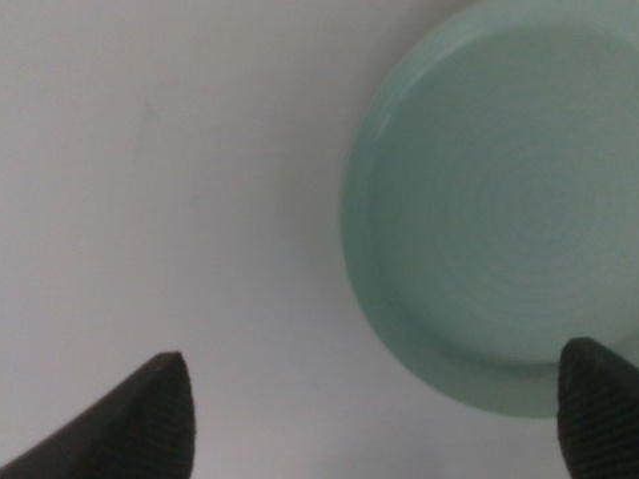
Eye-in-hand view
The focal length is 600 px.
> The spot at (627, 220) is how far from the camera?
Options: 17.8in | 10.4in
10.4in
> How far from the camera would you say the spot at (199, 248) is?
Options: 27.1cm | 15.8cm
27.1cm
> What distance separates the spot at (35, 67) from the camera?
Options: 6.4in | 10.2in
10.2in
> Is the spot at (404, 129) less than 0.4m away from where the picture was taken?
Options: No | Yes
Yes
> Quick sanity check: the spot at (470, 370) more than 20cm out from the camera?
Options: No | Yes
Yes
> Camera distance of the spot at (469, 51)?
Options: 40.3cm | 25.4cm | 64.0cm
25.4cm
